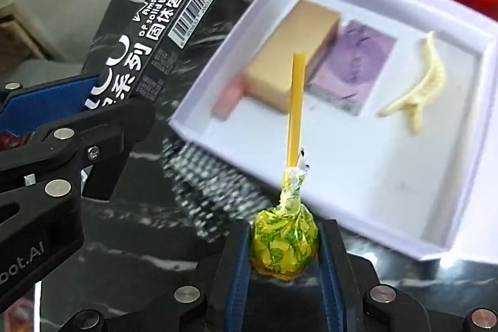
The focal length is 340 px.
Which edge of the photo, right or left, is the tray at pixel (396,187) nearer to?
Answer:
right
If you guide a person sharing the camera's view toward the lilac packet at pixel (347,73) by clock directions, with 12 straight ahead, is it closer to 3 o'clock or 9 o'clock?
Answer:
3 o'clock
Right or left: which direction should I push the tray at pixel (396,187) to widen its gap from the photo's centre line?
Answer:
right
